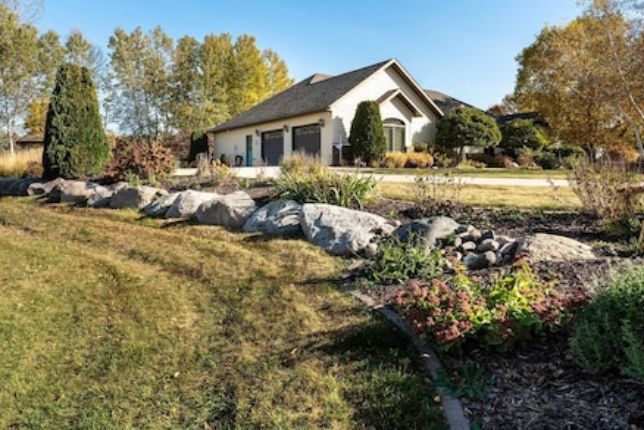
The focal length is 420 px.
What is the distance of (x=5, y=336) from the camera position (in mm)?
3476

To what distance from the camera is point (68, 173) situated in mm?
9724

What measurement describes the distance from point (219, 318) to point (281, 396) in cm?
122

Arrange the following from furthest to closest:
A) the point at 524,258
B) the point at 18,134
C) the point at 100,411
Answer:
1. the point at 18,134
2. the point at 524,258
3. the point at 100,411

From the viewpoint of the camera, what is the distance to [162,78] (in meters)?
30.5

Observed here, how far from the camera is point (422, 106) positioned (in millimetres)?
21353

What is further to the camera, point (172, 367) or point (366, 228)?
point (366, 228)

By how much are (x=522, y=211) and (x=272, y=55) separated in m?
30.2

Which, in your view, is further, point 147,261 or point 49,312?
point 147,261

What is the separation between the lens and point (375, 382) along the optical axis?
8.75 ft

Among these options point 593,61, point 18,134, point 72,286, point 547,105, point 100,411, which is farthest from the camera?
point 18,134

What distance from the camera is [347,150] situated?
1882 cm

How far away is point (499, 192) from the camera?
756cm

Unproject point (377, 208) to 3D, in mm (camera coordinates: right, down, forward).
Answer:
(777, -116, 6203)

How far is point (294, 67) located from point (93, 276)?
31.5 m

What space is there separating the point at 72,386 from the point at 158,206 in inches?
181

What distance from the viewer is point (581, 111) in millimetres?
21215

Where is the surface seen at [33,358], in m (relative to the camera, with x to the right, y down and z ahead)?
(-2.20, 1.08, 3.15)

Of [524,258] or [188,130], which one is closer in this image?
[524,258]

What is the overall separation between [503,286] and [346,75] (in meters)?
19.9

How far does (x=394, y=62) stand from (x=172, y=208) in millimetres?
15791

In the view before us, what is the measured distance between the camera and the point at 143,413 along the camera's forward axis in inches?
99.6

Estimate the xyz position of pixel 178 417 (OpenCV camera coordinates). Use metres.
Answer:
(-0.84, 1.16, 2.50)
